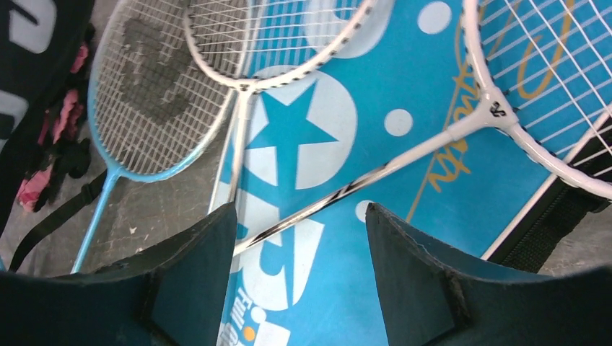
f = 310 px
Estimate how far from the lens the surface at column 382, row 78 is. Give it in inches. 8.0
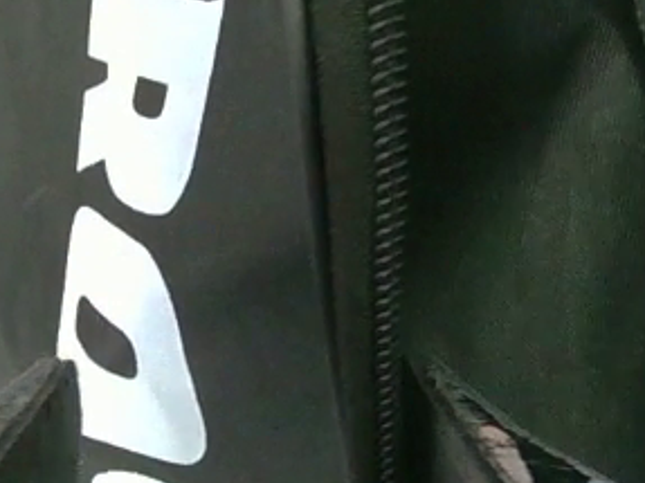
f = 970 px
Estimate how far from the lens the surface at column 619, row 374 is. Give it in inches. 6.6
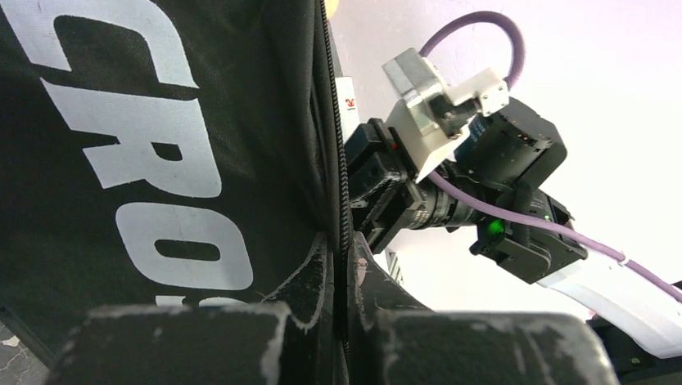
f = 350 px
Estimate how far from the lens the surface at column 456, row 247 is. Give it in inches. 31.5
